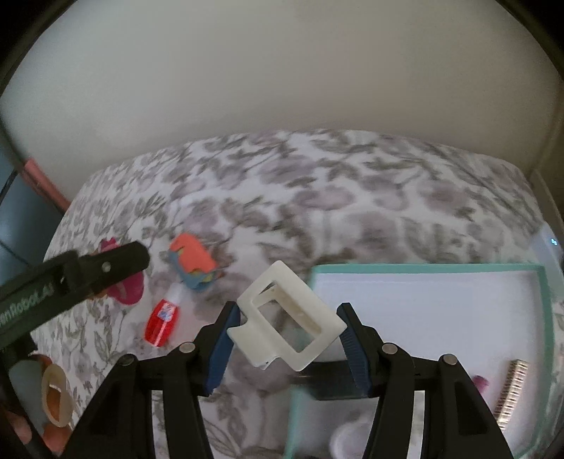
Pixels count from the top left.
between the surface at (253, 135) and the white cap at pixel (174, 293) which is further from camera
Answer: The surface at (253, 135).
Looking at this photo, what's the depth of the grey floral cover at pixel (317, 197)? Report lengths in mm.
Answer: 245 mm.
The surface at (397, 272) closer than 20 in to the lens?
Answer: Yes.
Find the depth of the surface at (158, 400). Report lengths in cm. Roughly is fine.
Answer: 16 cm.
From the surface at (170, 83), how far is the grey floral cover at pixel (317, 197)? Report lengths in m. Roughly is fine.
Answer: 0.38 m.
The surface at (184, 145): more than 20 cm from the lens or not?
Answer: Yes.
